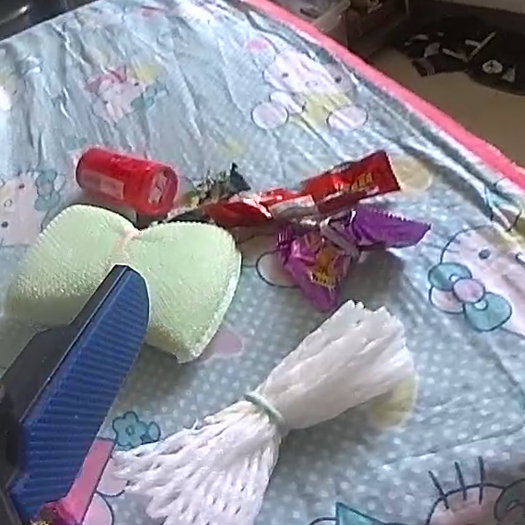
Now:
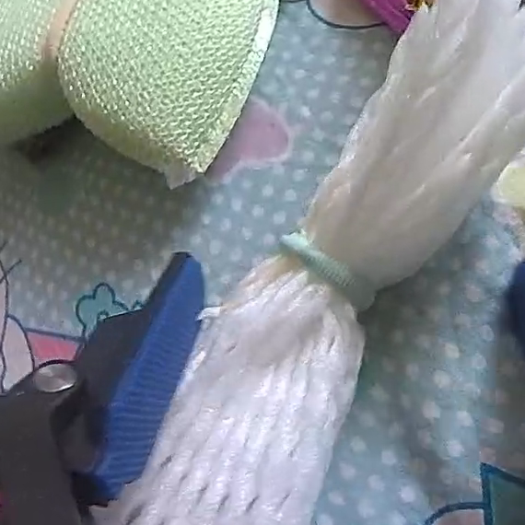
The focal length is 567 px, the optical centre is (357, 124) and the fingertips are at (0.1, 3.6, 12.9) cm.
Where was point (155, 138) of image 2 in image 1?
[173, 337]
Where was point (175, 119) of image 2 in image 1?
[184, 328]
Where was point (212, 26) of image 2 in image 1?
[204, 280]
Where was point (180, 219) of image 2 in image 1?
[179, 381]
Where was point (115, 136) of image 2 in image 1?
[150, 334]
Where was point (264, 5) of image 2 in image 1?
[233, 269]
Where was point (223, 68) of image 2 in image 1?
[210, 304]
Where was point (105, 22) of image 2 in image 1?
[142, 268]
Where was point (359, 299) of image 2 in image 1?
[284, 432]
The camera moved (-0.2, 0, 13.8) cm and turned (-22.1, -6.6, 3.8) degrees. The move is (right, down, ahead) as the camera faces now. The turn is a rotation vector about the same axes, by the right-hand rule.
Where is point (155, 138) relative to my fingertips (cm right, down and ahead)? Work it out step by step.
Match in image 1: (173, 337)
Lens distortion: too large to triangulate
Depth ≈ 14.0 cm
Right of the camera ≈ -5.2 cm
Down from the camera ≈ 0.4 cm
From the fingertips = (right, down, depth) - fingertips = (-5.2, 0.4, 14.0) - (0.1, 3.6, 12.9) = (-5.3, -3.2, 1.1) cm
Between the fingers? no
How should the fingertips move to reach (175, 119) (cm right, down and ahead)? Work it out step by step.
Match in image 1: (184, 328)
Lens distortion: too large to triangulate
Depth ≈ 14.2 cm
Right of the camera = (x - centre x) · depth / focal length = (175 - 357) · 14.2 / 567 = -4.6 cm
Down from the camera = (y - centre y) · depth / focal length = (119 - 124) · 14.2 / 567 = -0.1 cm
From the fingertips = (right, down, depth) - fingertips = (-4.6, -0.1, 14.2) - (0.1, 3.6, 12.9) = (-4.7, -3.7, 1.3) cm
Between the fingers? no
